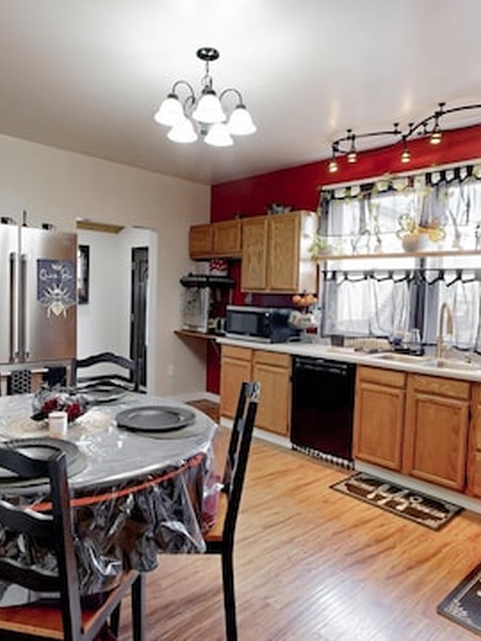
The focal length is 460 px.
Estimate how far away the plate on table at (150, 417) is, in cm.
189.9
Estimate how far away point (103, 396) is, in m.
2.334
